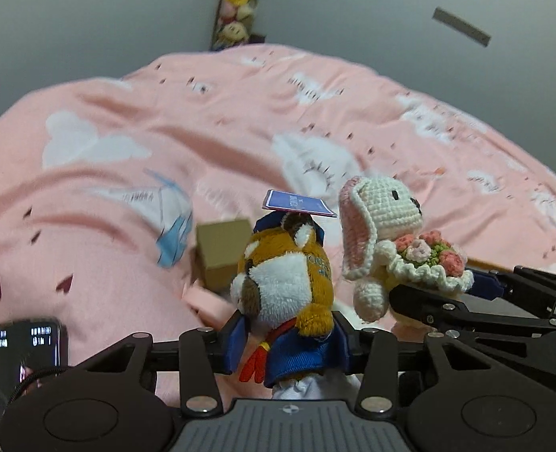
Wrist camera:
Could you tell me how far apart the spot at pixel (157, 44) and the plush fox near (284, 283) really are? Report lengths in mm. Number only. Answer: 1752
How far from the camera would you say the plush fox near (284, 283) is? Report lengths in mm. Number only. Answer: 134
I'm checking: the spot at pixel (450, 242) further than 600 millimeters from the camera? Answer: Nope
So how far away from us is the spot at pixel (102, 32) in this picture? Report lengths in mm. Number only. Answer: 974
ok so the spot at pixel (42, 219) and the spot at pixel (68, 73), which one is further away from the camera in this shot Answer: spot at pixel (68, 73)
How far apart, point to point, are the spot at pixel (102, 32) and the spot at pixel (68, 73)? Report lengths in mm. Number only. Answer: 246
